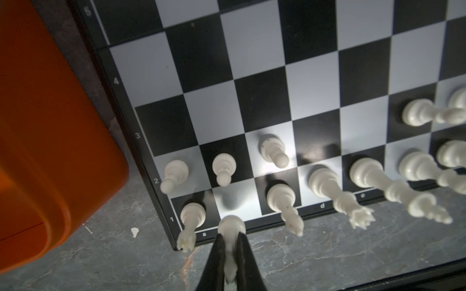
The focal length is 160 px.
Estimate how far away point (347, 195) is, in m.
0.094
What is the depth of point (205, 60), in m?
0.095
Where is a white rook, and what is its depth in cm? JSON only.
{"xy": [193, 214], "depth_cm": 11.5}
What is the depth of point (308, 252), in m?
0.163
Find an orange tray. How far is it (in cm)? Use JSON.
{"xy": [50, 126], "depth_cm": 8.3}
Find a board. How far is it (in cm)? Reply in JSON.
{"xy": [312, 83], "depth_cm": 10.1}
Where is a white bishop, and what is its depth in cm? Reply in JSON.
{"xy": [281, 198], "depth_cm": 11.1}
